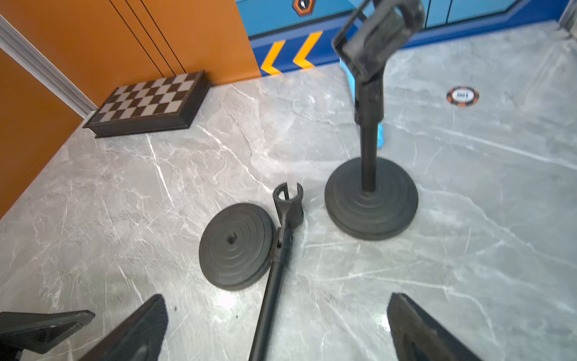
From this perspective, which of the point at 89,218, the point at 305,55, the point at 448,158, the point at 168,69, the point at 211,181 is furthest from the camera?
the point at 168,69

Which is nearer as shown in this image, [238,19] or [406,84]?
[406,84]

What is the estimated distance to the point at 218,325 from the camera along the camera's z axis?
0.892ft

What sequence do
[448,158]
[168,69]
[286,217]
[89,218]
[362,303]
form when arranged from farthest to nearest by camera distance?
[168,69]
[89,218]
[448,158]
[286,217]
[362,303]

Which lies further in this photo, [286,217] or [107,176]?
[107,176]

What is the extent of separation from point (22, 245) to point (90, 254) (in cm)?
20.4

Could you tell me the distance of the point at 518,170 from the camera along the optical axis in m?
0.28

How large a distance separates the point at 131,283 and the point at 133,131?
36.8 cm

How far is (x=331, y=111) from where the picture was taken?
419 millimetres

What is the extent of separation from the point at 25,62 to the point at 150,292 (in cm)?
73.1

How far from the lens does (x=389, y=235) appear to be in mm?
273

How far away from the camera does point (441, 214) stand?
0.915 feet

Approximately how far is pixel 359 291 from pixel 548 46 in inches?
18.49

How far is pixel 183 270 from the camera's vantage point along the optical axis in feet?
1.05

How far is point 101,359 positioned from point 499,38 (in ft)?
2.01

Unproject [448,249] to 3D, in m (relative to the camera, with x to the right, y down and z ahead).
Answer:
(0.174, 0.070, 0.257)

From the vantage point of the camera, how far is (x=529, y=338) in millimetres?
208

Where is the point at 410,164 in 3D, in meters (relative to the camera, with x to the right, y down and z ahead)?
(0.169, -0.021, 0.324)

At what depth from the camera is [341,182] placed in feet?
1.04

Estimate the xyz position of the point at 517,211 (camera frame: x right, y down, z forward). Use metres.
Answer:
(0.250, 0.031, 0.261)

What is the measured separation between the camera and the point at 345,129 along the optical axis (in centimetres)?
38.8

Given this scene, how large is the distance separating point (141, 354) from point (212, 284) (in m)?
0.22

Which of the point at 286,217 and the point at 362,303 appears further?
the point at 286,217
